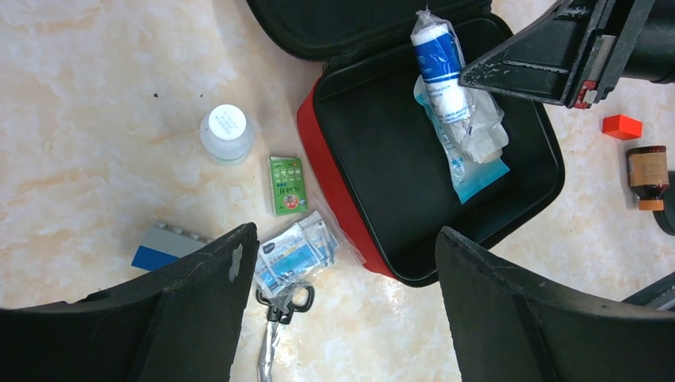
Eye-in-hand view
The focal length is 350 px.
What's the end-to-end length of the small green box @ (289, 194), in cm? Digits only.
5.8
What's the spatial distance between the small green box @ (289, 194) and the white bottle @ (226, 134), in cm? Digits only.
11.0
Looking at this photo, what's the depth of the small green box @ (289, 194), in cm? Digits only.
36.2
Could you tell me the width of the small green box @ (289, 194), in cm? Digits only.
3.3
